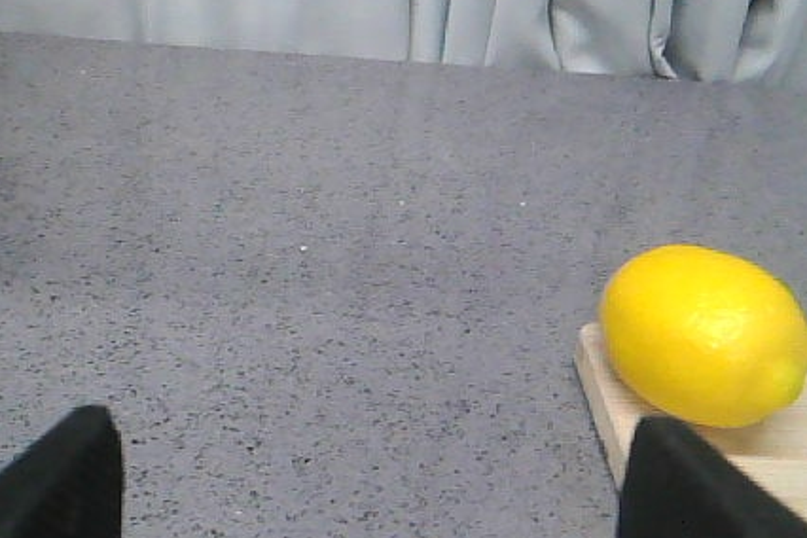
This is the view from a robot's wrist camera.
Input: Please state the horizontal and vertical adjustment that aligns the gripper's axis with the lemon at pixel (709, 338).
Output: You'd move 123 millimetres right and 92 millimetres down.
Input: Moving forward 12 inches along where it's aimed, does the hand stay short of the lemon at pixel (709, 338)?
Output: No.
